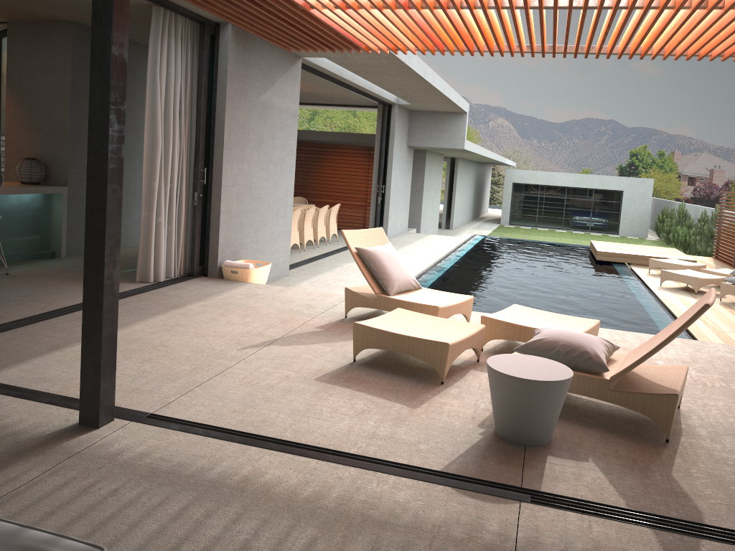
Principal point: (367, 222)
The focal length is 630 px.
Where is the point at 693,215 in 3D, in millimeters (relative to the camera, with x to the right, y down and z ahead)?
(13133, -270, 25592)

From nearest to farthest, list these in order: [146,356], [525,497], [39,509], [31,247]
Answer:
[39,509]
[525,497]
[146,356]
[31,247]

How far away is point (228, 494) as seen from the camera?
8.82ft

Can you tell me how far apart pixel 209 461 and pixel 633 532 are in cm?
187

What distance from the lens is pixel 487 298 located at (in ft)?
29.5

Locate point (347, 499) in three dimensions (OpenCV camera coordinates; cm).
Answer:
(-8, 119, 272)

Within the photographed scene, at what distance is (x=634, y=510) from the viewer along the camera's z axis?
2.79 metres

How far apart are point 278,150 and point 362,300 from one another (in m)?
3.65

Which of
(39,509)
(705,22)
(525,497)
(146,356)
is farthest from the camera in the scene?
(705,22)

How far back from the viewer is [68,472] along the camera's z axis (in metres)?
2.78

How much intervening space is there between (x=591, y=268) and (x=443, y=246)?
342 centimetres

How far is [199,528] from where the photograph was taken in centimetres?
243

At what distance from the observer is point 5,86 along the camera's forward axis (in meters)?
8.74

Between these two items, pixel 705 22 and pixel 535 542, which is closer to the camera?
pixel 535 542

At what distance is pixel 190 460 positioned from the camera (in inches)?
117

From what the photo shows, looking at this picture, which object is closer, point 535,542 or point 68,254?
point 535,542

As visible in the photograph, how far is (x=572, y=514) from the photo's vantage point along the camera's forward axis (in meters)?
2.72

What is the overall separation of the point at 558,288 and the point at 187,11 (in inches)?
273

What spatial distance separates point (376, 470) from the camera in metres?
2.99

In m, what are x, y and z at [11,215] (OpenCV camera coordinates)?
(-4.16, -0.08, 7.41)

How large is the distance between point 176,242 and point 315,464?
476cm

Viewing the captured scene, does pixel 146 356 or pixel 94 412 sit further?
pixel 146 356

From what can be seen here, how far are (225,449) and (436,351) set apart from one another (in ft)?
5.61
